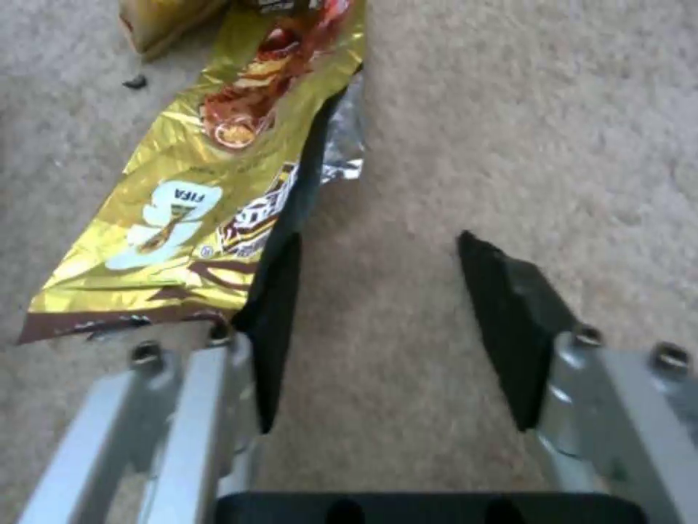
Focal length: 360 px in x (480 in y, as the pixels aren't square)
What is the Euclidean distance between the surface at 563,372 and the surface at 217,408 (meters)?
Around 0.073 meters
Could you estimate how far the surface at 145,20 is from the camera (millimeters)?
Around 169 millimeters
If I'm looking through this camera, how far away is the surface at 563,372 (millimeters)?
Around 77 millimeters
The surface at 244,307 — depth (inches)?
Around 3.6 inches
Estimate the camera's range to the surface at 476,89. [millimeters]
Around 153 millimeters
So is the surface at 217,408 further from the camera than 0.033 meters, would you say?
Yes
